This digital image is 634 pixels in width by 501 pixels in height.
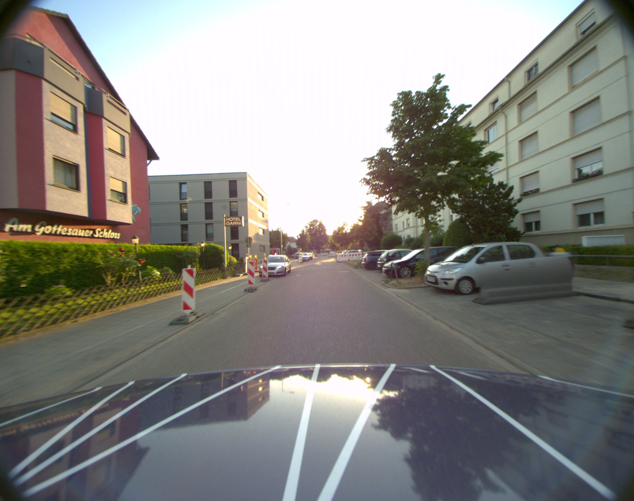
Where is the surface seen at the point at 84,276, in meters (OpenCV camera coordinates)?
(-9.00, 0.90, 8.56)

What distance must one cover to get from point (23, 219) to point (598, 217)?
3042 centimetres

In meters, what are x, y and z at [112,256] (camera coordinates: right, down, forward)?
(-8.77, 0.16, 9.47)

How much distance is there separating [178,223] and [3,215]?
22571 millimetres

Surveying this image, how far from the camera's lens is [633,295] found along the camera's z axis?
231 inches

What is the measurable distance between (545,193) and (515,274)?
16345mm

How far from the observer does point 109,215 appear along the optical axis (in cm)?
1219

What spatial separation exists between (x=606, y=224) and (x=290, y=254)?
199 feet

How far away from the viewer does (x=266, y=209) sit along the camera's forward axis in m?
40.0

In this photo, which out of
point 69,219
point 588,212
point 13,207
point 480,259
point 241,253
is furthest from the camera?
point 241,253

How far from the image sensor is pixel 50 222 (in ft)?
34.7

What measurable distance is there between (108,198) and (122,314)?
9325mm

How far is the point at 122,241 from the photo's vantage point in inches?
572

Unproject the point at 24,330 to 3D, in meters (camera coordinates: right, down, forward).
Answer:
(-6.28, 1.65, 4.76)

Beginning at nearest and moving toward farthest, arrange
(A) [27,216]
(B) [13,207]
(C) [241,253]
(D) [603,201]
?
(B) [13,207] → (A) [27,216] → (D) [603,201] → (C) [241,253]

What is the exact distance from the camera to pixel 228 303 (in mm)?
7804

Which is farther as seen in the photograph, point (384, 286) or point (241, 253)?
point (241, 253)

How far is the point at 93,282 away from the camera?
8.89m

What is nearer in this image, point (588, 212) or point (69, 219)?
point (69, 219)

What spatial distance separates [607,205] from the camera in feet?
42.0

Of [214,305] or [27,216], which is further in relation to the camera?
[27,216]

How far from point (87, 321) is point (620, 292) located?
573 inches

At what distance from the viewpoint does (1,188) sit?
345 inches
